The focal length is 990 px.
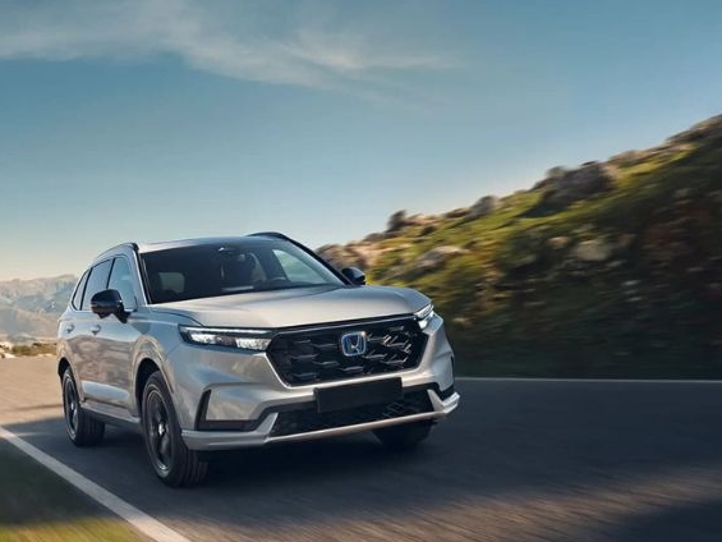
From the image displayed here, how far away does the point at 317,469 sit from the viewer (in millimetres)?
7308

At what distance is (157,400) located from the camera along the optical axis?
24.1 feet

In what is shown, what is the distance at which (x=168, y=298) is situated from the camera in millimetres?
7859

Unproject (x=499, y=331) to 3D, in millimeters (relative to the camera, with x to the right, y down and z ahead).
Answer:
(2339, 1040, 17194)

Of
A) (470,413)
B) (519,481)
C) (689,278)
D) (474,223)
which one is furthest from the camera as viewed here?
(474,223)

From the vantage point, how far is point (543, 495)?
5944mm

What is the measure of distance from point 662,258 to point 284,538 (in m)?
12.1

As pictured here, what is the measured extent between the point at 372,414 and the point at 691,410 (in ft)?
10.6

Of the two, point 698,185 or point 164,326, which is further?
point 698,185

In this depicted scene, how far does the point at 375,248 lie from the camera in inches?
1185

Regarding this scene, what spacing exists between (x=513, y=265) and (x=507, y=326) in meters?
2.80

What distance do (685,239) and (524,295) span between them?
309 cm

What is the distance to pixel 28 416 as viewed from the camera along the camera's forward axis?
13.3m

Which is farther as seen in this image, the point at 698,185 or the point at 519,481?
the point at 698,185

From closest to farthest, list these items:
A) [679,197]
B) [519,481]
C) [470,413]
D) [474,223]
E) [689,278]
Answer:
[519,481] < [470,413] < [689,278] < [679,197] < [474,223]

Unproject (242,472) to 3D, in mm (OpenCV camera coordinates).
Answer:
(-909, 1539, 7494)

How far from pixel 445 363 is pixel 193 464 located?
6.36 feet

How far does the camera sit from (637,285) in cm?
1596

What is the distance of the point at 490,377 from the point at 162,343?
6962mm

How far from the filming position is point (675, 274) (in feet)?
51.2

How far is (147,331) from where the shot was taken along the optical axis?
24.6 feet

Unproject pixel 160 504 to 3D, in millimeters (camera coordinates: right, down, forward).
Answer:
(-1368, 1593, 6641)

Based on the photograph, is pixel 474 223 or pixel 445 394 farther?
pixel 474 223
